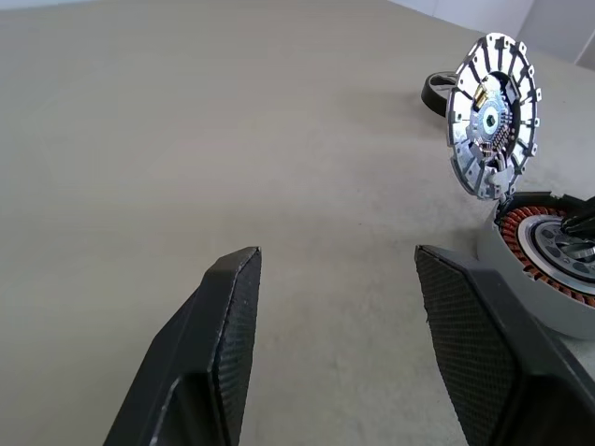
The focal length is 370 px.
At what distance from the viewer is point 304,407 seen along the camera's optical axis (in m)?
0.15

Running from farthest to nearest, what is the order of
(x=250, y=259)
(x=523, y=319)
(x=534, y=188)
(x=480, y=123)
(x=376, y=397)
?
(x=534, y=188)
(x=480, y=123)
(x=376, y=397)
(x=250, y=259)
(x=523, y=319)

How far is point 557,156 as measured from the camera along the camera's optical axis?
313mm

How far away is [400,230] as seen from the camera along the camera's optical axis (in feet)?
0.75

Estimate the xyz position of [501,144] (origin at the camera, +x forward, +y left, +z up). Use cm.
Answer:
(21.4, -11.9, 4.6)

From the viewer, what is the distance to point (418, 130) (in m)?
0.32

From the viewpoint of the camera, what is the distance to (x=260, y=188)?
24.3cm

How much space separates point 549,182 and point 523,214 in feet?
0.31

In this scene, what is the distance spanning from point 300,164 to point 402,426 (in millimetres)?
176

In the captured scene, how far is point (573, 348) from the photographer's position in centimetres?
18.6

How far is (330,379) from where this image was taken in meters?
0.16

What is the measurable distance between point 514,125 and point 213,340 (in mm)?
228

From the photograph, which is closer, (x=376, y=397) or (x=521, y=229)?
(x=376, y=397)

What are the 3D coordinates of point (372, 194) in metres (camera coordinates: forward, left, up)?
(0.250, -0.051, 0.020)

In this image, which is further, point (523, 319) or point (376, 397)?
point (376, 397)

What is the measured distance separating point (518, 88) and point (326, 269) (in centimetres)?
15.4

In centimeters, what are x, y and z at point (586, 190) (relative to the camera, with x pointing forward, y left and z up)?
(28.2, -22.4, 2.5)

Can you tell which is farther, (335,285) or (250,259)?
(335,285)

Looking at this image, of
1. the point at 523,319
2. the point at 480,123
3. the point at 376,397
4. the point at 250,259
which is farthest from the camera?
the point at 480,123

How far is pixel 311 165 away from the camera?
26.4 centimetres

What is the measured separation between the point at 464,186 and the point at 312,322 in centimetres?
10.8

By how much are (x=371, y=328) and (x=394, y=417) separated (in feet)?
0.13

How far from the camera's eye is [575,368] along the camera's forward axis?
0.06 m
